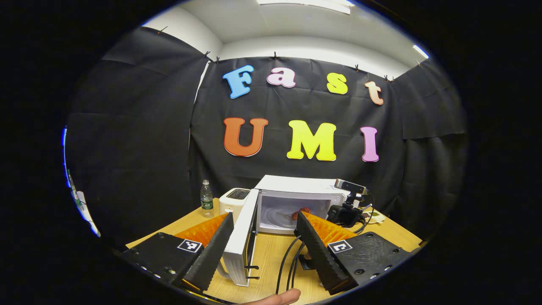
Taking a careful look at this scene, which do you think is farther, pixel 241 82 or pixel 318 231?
pixel 241 82

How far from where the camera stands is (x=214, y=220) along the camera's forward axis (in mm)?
121

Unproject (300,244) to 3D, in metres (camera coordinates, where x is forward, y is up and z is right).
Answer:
(0.415, -0.412, 0.126)

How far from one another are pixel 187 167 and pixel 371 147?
1.364m

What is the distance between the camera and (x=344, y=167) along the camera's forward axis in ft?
2.724

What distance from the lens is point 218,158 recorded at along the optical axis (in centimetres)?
88.4

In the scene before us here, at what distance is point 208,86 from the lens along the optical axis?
2.947 feet

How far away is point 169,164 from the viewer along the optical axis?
703 mm

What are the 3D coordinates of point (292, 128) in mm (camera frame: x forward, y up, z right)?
(893, 196, 160)

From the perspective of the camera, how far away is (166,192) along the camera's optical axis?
66.3 cm

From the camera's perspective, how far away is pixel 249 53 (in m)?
0.967

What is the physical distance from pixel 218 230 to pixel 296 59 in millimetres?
1358

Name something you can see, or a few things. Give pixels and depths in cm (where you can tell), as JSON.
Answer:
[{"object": "water bottle", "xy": [207, 199]}, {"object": "meat", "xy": [295, 215]}, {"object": "white toaster", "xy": [235, 198], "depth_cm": 52.9}, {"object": "microwave", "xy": [296, 186], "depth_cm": 52.5}]

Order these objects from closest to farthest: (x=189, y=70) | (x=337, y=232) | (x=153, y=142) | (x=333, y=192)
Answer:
(x=337, y=232)
(x=333, y=192)
(x=153, y=142)
(x=189, y=70)

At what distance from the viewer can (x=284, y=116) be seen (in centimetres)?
90.9

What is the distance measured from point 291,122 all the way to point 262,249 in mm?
842

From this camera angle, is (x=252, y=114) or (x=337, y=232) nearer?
(x=337, y=232)

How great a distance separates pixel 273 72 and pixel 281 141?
66.9cm
